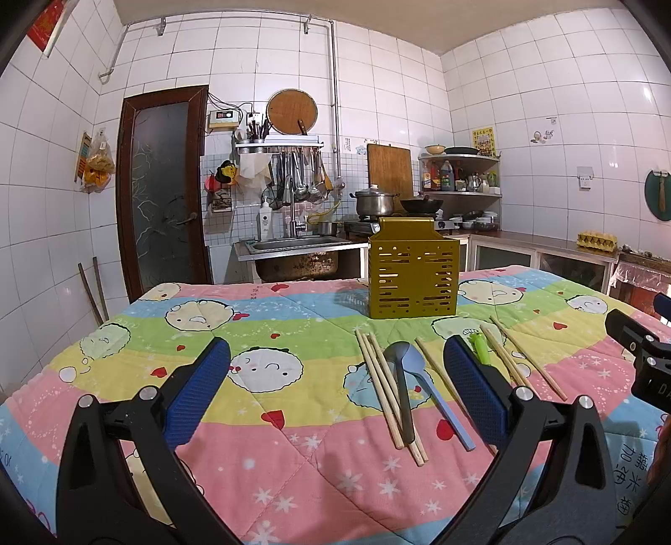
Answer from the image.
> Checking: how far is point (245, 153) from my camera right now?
54.9 inches
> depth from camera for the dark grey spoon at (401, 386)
9.4 inches
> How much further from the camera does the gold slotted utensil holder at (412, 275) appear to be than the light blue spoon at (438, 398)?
7.5 inches
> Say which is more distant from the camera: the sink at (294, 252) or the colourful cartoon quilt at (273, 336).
the sink
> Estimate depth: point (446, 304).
16.2 inches
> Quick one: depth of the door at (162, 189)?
53.7 inches
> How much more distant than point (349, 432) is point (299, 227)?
60.1 inches
